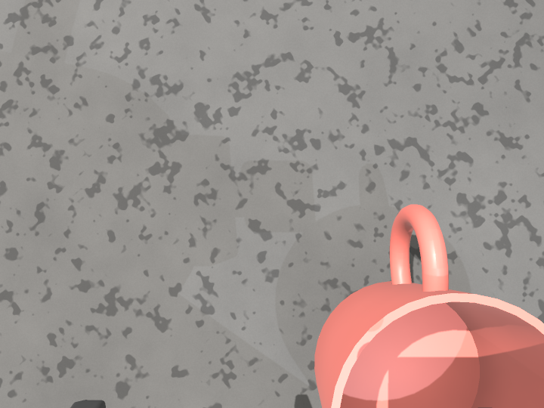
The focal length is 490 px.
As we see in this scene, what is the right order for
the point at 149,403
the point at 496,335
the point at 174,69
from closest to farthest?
the point at 496,335, the point at 149,403, the point at 174,69

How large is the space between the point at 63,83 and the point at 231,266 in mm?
149

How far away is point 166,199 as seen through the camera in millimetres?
285

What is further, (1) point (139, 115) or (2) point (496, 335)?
(1) point (139, 115)

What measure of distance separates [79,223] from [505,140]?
0.25 metres

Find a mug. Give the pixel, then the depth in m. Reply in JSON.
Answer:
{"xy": [428, 338], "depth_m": 0.268}

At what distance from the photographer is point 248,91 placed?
0.955 ft

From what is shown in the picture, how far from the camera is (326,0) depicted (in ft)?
0.97

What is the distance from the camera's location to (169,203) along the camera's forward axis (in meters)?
0.28

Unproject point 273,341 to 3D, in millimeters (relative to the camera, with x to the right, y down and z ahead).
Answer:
(1, 77, 274)

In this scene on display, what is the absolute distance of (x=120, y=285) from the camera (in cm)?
28.1

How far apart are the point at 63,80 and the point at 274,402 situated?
0.22m

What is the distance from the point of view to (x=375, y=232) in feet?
0.92

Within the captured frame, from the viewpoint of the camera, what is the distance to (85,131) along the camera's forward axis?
0.29 metres

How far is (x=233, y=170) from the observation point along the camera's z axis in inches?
11.26

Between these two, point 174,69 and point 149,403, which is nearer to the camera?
point 149,403

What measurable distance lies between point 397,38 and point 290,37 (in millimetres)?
63

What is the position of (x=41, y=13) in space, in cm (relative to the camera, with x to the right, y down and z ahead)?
(-14.1, -11.6, 30.1)
